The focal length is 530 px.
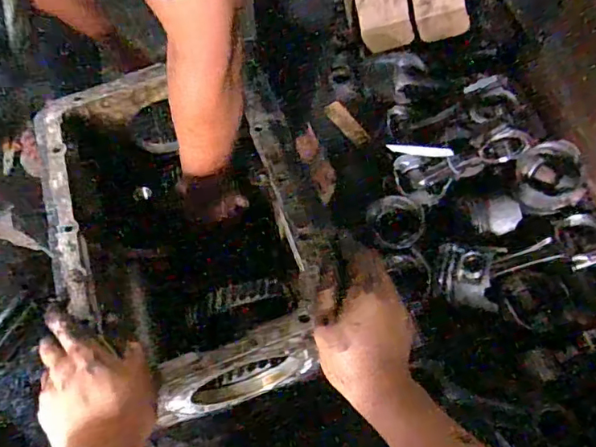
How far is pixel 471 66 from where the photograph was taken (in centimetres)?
109.0

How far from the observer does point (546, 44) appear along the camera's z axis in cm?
86.5

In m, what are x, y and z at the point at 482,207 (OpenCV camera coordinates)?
(0.297, -0.025, 0.835)

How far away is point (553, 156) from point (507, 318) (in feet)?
0.83

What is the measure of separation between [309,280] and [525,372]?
421 millimetres

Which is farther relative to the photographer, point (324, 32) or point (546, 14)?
point (324, 32)

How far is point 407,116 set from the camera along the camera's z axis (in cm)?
91.4

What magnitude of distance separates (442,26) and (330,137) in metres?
0.29

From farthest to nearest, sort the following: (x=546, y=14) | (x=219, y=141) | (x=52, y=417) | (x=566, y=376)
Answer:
(x=546, y=14), (x=566, y=376), (x=219, y=141), (x=52, y=417)

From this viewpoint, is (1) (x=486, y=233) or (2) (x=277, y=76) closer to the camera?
(1) (x=486, y=233)

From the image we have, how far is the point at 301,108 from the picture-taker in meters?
1.04

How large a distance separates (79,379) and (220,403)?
0.586ft

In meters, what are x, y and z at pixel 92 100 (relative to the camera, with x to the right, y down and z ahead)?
(-0.242, -0.146, 0.621)

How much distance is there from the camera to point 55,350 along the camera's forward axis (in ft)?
1.47

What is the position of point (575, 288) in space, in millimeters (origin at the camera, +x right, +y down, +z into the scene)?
(400, 93, 750)

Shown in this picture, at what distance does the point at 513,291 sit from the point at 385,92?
0.41 meters

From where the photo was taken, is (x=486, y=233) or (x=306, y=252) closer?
(x=306, y=252)

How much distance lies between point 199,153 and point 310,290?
20.4 cm

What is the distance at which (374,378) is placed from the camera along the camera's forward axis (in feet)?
1.34

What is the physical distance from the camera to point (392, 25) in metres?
0.97

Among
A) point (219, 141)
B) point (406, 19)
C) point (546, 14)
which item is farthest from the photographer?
point (406, 19)

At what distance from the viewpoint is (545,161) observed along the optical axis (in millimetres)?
793

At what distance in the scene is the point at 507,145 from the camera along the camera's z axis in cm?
79.3
